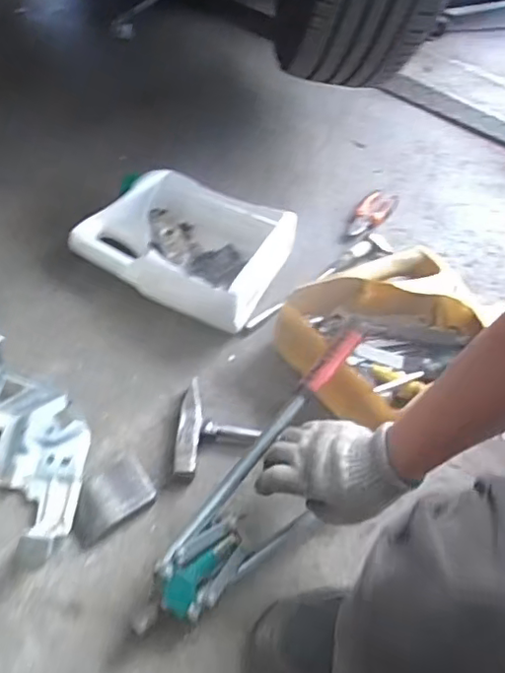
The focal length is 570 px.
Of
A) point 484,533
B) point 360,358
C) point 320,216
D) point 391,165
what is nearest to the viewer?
point 484,533

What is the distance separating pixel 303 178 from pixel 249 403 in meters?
0.51

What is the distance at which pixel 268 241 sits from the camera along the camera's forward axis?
0.85 metres

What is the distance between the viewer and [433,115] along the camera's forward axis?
1.27 meters

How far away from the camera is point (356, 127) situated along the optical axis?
121.5 centimetres

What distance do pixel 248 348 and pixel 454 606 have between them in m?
0.62

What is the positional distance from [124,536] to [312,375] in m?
0.27

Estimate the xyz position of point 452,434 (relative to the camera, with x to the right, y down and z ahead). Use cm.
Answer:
(17.0, 7.9, 53.8)

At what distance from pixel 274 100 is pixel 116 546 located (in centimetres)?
106.9

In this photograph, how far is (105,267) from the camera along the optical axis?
84.4 centimetres

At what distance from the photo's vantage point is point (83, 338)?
2.611ft

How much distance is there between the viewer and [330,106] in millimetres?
1297

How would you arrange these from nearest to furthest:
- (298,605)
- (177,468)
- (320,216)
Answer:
(298,605) → (177,468) → (320,216)

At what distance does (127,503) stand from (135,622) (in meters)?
0.12

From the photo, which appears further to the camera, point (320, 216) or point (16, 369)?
point (320, 216)

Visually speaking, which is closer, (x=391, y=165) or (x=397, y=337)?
(x=397, y=337)

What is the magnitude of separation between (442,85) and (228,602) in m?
1.22

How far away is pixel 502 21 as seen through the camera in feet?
5.22

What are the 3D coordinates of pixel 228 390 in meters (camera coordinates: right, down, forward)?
(-0.035, 0.067, 0.782)

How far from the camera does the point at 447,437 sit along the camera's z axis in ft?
1.77

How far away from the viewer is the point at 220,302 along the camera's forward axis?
77.6 centimetres

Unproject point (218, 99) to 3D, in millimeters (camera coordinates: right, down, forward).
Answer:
(-83, -593, 1340)

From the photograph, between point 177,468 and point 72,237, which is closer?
point 177,468
